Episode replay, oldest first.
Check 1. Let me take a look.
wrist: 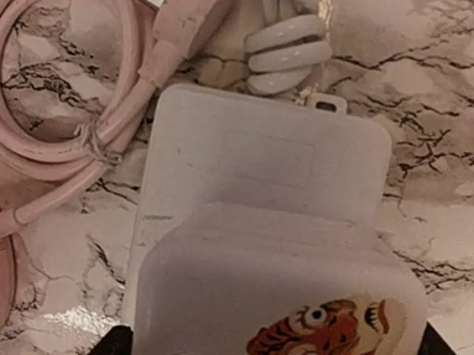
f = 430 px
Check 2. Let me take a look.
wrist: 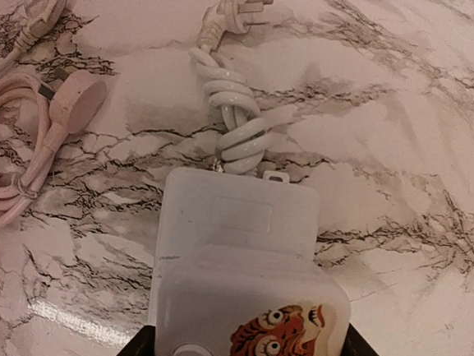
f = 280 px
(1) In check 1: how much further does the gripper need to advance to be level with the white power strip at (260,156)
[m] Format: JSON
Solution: {"result_m": 0.055}
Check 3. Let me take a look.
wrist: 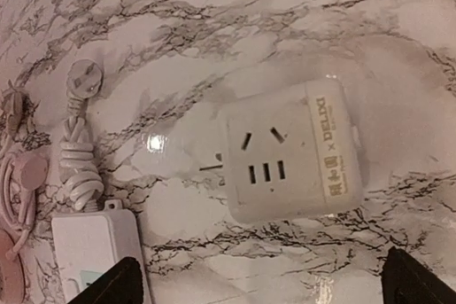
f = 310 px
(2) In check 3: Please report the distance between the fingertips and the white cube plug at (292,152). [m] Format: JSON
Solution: {"result_m": 0.050}
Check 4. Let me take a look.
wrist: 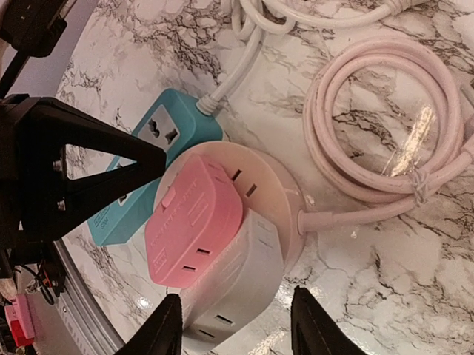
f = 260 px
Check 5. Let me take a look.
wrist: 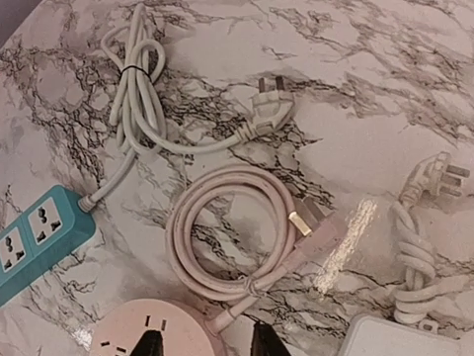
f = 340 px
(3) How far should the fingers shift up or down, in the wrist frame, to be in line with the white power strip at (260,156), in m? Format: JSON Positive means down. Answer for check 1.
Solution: {"down_m": -0.021}
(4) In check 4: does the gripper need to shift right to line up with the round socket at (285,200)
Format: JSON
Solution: {"result": true}
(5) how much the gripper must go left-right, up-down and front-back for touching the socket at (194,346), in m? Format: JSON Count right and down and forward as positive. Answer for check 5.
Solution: {"right_m": -0.005, "down_m": 0.108, "forward_m": 0.074}
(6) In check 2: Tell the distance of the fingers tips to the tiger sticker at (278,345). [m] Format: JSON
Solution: {"result_m": 0.030}
